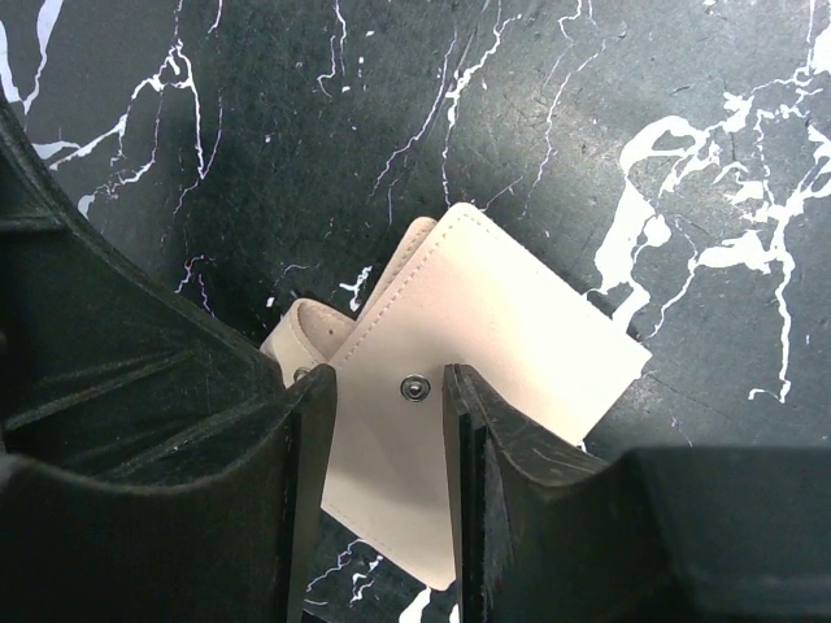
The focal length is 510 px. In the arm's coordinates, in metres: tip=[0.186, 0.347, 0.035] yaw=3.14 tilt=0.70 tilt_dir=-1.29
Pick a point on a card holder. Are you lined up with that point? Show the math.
Card holder: pixel (460, 295)
Going straight down, the gripper lands at: (395, 365)
Error right in the picture ≈ 0.020 m
Error up in the picture ≈ 0.022 m
Picture right, in the arm's axes = (cos(yaw), sin(yaw)) = (cos(3.14), sin(3.14)) = (-1.000, 0.002)
Picture up, in the arm's axes = (-sin(yaw), cos(yaw)) = (-0.002, -1.000)
Move = error right · picture right + error up · picture up = 0.020 · (-1.000, 0.002) + 0.022 · (-0.002, -1.000) = (-0.020, -0.022) m
New position = tip + move = (0.186, 0.347) + (-0.020, -0.022) = (0.166, 0.325) m
Length of the move = √((-0.020)² + (-0.022)²) = 0.030 m
Lined up (within 0.02 m)? 0.030 ≥ 0.02, so no
